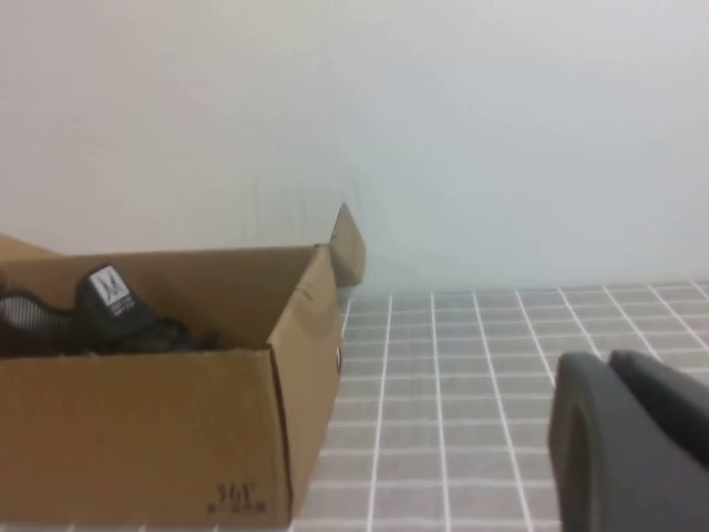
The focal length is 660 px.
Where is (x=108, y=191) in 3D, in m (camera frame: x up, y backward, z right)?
(0.093, -0.761, -0.269)

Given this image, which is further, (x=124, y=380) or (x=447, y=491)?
(x=447, y=491)

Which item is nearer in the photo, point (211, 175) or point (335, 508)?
point (335, 508)

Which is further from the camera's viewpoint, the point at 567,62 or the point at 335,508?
the point at 567,62

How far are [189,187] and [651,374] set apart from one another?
2.267 feet

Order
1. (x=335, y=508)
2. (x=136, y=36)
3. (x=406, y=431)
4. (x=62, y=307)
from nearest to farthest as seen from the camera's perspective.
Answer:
(x=335, y=508)
(x=406, y=431)
(x=62, y=307)
(x=136, y=36)

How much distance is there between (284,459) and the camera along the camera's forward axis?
1.327 ft

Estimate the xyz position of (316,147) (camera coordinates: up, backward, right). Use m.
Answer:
(0.135, -0.721, -0.031)

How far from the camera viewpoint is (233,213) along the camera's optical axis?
29.85 inches

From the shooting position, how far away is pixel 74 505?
432mm

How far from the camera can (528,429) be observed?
50.2cm

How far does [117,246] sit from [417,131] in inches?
14.64

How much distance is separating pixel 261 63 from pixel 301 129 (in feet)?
0.25

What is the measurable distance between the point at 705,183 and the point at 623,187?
0.08m

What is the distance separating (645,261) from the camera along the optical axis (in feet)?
2.43

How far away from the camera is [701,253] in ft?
2.40

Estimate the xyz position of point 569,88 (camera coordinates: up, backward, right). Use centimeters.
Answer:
(18.6, -67.4, 22.6)

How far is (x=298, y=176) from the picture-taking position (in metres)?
0.73

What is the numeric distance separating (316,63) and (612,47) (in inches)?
11.47

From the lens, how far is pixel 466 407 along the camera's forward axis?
1.772 feet

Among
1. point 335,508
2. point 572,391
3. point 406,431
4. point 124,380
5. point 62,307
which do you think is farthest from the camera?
point 62,307

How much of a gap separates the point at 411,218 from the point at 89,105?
370 mm

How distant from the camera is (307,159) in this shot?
72.6cm
